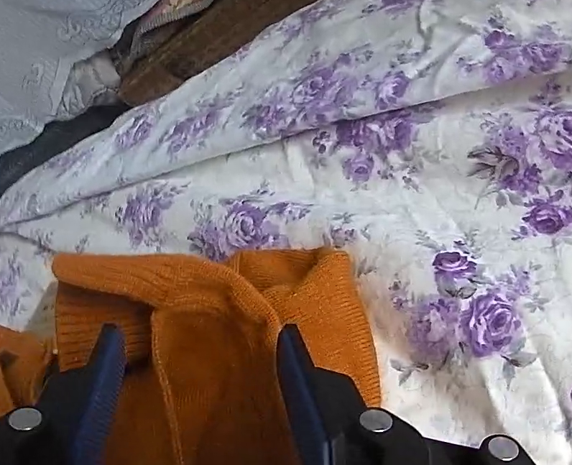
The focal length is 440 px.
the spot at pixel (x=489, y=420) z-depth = 114mm
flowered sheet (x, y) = (x=522, y=166)
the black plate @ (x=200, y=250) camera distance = not in view
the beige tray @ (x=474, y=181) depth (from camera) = not in view
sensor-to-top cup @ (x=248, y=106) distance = no top cup visible
